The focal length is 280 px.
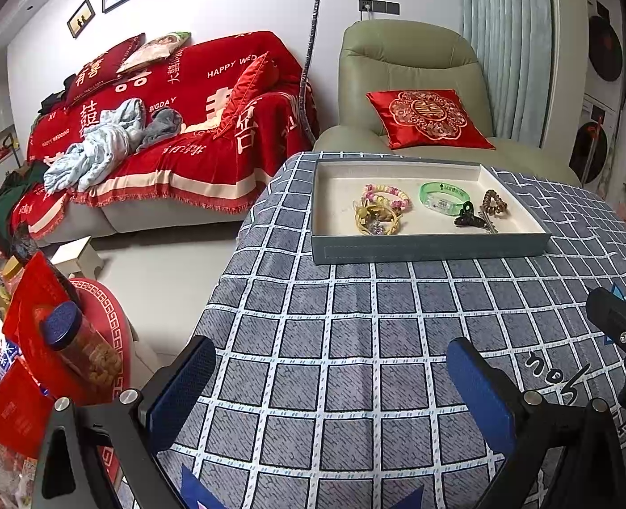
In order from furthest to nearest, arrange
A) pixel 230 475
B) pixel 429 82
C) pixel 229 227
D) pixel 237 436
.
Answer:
1. pixel 229 227
2. pixel 429 82
3. pixel 237 436
4. pixel 230 475

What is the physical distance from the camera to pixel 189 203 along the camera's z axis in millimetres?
1002

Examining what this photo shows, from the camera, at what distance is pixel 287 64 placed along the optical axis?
4.126ft

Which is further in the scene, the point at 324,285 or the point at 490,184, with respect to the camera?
the point at 490,184

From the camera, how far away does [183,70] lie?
119.1 centimetres

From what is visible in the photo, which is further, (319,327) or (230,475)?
(319,327)

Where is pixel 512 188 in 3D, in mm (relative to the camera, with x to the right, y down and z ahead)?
(362, -123, 397)

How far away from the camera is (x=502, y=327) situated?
194mm

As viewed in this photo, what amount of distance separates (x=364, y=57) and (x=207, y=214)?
1000mm

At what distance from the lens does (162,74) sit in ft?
3.90

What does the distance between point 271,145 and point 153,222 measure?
2.191ft

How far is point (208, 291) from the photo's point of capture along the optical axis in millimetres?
1028

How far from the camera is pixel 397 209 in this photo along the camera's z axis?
0.33 metres

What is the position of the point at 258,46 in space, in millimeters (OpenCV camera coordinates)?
(-315, -1119, 1157)

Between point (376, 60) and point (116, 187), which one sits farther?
point (376, 60)

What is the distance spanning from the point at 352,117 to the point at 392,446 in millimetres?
1211

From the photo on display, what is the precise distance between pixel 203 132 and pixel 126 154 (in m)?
0.39

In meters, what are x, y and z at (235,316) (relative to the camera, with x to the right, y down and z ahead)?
(-0.068, 0.054, 0.230)

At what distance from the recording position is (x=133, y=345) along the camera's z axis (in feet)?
1.47

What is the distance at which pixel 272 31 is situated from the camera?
1.26 metres

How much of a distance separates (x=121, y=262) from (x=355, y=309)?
4.625ft

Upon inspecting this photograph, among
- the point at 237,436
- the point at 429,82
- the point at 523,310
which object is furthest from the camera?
the point at 429,82

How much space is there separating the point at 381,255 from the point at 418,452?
0.598 ft
